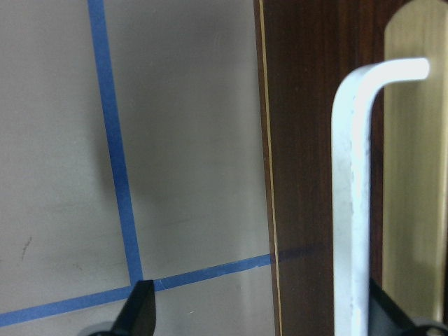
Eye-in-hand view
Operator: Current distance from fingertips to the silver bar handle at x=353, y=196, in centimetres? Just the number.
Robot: 7.2
